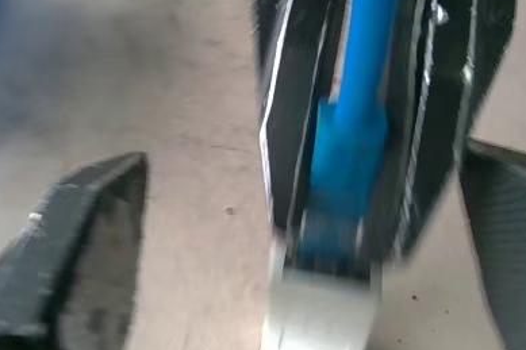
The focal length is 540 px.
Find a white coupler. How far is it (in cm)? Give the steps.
Pixel: (318, 335)
Opposite edges: (264, 318), (368, 335)
Span in the image = √((368 - 264)² + (335 - 318)²) = 105 px
Actual span ≈ 1.8 cm
Distance from the camera = focal length · actual span / span in the image = 540 · 1.8 / 105 = 9.3 cm
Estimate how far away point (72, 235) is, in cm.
6.7
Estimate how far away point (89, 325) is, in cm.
6.7
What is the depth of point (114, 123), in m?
0.158
